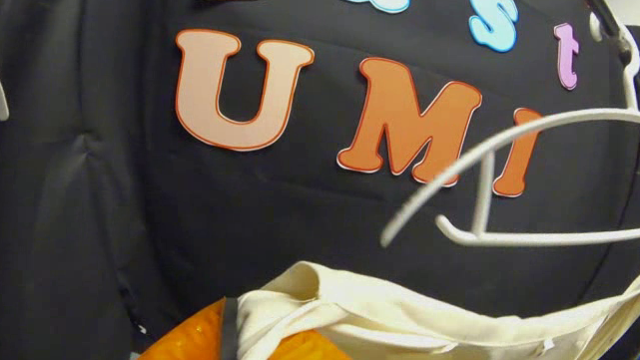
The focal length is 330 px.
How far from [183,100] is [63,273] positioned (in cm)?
64.1

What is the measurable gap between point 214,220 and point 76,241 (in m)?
0.405

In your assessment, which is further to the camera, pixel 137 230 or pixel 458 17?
pixel 137 230

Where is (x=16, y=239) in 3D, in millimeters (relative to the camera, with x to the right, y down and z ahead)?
(-668, 182, 470)

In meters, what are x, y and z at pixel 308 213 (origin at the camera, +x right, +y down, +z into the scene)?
(-0.030, 0.102, 0.845)

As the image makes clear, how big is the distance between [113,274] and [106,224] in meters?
0.205

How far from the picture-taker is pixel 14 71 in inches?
15.51

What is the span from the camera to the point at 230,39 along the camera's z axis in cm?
68.5

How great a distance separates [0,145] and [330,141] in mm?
776

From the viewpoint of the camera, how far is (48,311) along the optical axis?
1.793 ft

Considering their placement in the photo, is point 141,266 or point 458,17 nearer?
point 458,17

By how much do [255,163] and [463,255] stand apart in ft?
2.488

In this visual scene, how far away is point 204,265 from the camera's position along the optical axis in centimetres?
89.4

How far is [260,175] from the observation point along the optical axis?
0.807 meters

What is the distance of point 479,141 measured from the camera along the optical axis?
86.6cm

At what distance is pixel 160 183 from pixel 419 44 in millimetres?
852

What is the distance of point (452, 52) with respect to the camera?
78.5 centimetres

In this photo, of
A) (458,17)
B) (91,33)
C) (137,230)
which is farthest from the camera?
(137,230)

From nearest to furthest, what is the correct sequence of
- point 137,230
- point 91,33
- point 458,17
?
1. point 91,33
2. point 458,17
3. point 137,230

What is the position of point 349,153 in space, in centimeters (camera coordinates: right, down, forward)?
(7.7, -7.6, 80.7)

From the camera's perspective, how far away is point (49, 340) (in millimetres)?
527

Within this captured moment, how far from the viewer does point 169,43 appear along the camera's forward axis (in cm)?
68.4

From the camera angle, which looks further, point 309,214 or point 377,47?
point 309,214
